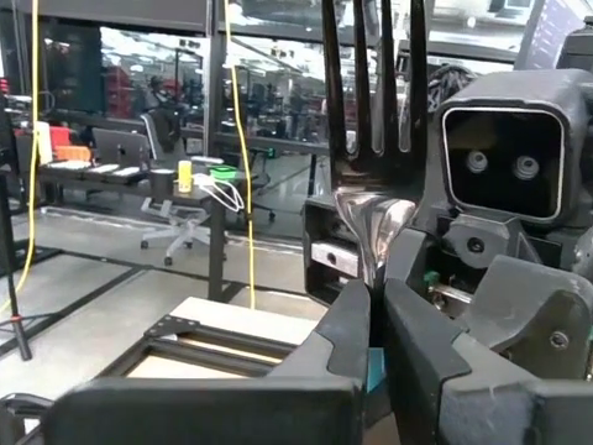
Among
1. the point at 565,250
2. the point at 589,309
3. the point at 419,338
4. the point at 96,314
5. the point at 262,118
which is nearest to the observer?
the point at 419,338

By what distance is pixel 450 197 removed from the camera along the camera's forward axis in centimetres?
15.7

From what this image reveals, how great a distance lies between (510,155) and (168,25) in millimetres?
3705

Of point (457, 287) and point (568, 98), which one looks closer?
point (568, 98)

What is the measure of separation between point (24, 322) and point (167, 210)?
1.180 meters

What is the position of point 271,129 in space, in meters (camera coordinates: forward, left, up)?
(3.557, 0.211, 0.819)

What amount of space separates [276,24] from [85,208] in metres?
2.265

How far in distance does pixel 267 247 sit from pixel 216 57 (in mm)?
1592

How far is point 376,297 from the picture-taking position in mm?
95

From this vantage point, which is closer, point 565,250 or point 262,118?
point 565,250

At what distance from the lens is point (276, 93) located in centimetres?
350.0

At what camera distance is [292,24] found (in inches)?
132.34

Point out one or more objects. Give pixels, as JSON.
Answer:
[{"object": "fork", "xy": [370, 148]}]

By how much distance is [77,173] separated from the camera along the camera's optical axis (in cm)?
196.3

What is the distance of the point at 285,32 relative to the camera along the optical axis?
3.378 metres

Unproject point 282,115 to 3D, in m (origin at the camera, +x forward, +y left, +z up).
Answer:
(3.522, 0.113, 0.932)

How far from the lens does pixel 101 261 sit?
2.901 m

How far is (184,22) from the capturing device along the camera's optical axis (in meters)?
3.283
